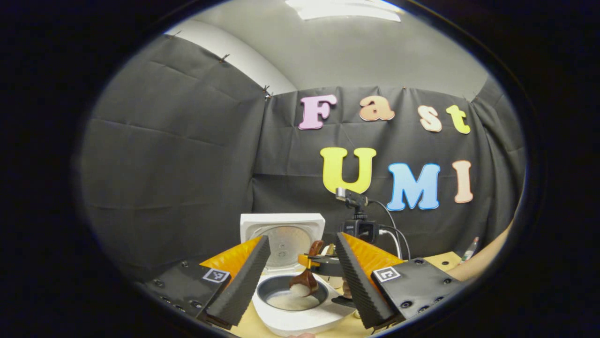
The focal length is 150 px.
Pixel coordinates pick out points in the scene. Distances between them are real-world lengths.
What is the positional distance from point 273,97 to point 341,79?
6.277ft

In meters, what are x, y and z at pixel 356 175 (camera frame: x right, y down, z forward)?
(0.339, 0.032, 0.867)

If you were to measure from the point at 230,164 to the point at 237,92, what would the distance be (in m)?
0.633

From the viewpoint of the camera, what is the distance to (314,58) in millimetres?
1897

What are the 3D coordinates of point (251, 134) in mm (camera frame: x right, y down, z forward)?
(-376, -323, 1089)

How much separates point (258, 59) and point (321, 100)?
1877 millimetres

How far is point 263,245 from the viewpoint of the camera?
126 mm

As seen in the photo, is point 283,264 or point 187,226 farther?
point 187,226

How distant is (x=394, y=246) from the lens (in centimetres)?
66.5

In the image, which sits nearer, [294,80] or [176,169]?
[176,169]

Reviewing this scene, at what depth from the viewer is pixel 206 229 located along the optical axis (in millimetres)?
705

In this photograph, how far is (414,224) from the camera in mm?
638

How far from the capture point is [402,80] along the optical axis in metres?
1.743

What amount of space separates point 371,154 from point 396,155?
16.6cm

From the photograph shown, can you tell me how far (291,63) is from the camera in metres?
2.092

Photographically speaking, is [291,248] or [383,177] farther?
[383,177]

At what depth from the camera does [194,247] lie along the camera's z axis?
603 millimetres
